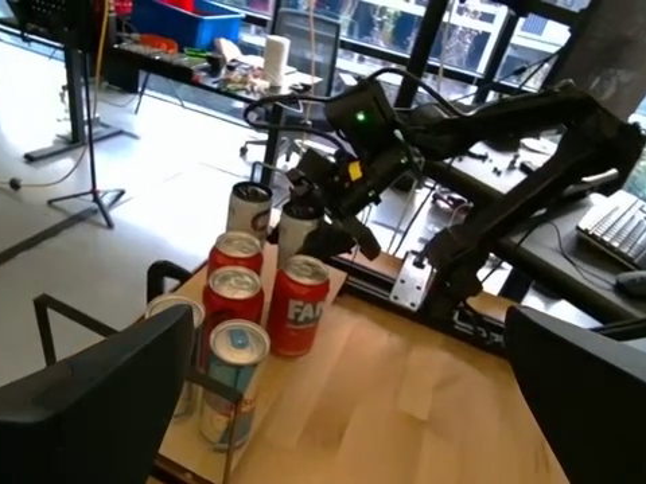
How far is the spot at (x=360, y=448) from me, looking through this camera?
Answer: About 51.4cm.
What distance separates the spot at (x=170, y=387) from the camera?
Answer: Maybe 9.1cm.
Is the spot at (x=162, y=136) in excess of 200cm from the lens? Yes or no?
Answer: yes
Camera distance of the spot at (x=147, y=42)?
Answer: Roughly 220.2cm.
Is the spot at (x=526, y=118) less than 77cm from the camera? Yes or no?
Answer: yes
